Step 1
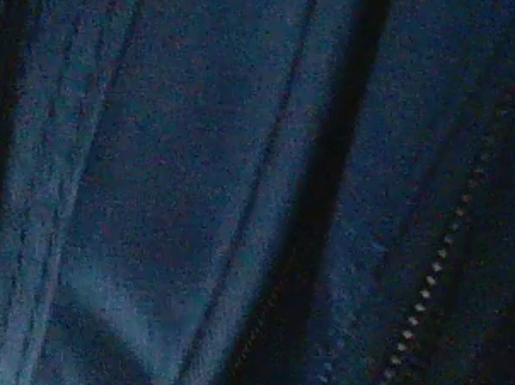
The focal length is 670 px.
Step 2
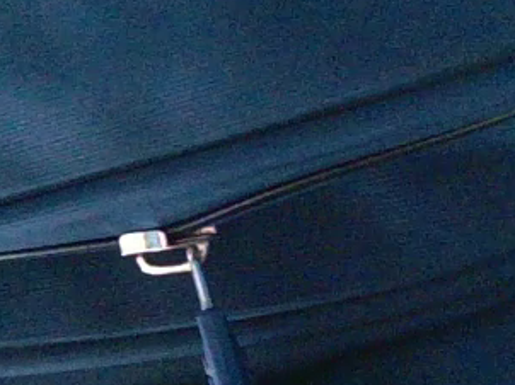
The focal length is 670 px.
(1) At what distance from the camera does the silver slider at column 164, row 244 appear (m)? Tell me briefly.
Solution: About 0.150 m from the camera.
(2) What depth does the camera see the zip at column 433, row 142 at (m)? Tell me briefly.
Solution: Approximately 0.154 m.
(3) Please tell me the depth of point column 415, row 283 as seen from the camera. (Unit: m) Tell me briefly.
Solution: I'd say 0.160 m.
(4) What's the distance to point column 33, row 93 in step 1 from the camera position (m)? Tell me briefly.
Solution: Somewhere near 0.120 m.
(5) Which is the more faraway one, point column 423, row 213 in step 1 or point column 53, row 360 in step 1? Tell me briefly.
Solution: Farther: point column 53, row 360 in step 1
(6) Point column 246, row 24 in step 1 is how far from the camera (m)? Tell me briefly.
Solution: 0.105 m, roughly.
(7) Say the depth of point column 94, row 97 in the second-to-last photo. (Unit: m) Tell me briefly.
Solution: It's roughly 0.114 m from the lens.
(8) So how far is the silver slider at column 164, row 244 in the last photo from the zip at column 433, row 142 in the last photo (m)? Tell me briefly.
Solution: The distance is about 0.066 m.
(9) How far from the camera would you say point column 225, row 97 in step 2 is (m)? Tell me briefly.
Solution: About 0.152 m.
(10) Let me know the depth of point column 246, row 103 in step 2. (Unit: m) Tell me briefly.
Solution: It's roughly 0.152 m from the lens.
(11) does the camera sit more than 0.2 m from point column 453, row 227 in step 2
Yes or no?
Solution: no
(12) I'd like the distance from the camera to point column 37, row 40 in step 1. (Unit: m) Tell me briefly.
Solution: It's roughly 0.120 m from the lens.
